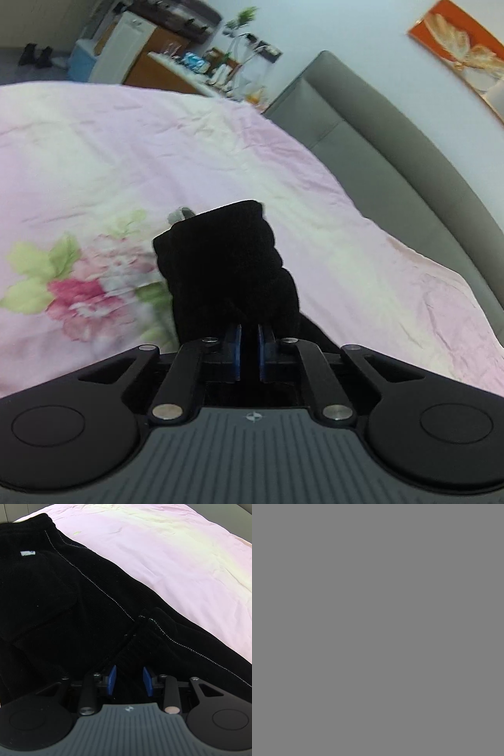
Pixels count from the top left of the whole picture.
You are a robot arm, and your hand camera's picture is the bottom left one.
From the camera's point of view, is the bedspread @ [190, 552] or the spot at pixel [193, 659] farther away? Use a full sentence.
Depth comparison of the spot at pixel [193, 659] and the bedspread @ [190, 552]: the farther is the bedspread @ [190, 552].

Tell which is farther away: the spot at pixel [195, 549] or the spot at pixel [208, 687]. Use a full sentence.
Between the spot at pixel [195, 549] and the spot at pixel [208, 687], the object deeper in the scene is the spot at pixel [195, 549].

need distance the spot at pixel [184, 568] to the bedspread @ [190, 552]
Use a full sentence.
Measured in 3D, the distance from the spot at pixel [184, 568] to the bedspread @ [190, 552] is 0.094 m.

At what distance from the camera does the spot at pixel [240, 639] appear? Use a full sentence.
From the viewpoint of this photo, the spot at pixel [240, 639] is 0.225 m away.

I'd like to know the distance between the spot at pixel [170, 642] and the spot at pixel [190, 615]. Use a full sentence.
Going straight from the spot at pixel [170, 642] to the spot at pixel [190, 615] covers 0.096 m.

